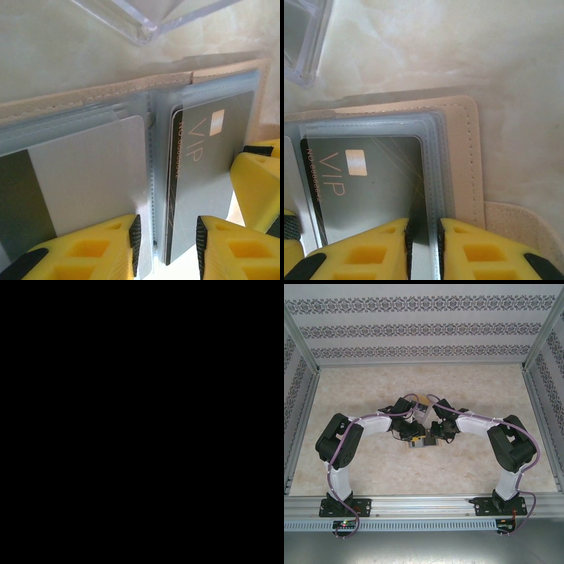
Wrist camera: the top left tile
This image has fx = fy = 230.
the dark grey VIP card near column 211, row 151 along-axis offset from the jaw tips (inches): 1
Wrist camera up/down from the gripper axis toward the dark grey VIP card near column 211, row 151: up
estimated depth of the pale grey card near column 94, row 169 (inches): 3
L/R of the dark grey VIP card near column 211, row 151 w.r.t. gripper: right
L/R of the pale grey card near column 94, row 169 w.r.t. gripper: left
